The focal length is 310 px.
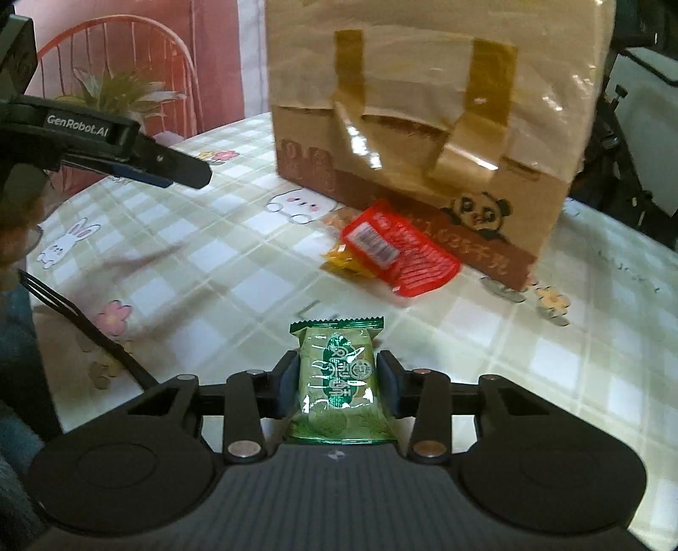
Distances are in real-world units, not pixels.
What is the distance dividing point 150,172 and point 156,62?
51.2cm

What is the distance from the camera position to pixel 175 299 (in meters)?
0.208

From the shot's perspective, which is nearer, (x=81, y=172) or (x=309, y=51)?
(x=309, y=51)

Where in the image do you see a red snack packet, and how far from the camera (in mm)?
[401,254], 216 mm

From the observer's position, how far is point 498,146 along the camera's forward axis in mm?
143

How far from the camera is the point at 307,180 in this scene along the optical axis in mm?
310

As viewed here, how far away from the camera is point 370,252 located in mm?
212

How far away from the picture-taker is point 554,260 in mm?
233

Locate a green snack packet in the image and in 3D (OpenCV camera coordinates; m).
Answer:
[336,377], at (0.000, 0.039, 0.123)

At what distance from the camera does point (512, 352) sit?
0.168 meters

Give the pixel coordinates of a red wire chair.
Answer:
(126, 55)

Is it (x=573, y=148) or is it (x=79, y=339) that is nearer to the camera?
(x=573, y=148)

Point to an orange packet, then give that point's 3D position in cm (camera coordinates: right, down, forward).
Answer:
(343, 261), at (0.5, -1.3, 22.3)

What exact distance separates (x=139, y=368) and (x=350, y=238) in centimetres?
16.3

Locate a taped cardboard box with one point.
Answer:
[432,106]

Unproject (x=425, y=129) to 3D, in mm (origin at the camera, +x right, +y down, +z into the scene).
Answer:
(60, -101, 189)

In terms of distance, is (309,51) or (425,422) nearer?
(425,422)

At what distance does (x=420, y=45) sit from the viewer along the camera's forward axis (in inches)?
6.01

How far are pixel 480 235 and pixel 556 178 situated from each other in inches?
2.79

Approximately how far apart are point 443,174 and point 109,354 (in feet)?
0.761

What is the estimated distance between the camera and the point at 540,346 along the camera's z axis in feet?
0.556

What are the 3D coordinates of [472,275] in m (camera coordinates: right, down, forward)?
(0.101, -0.003, 0.220)
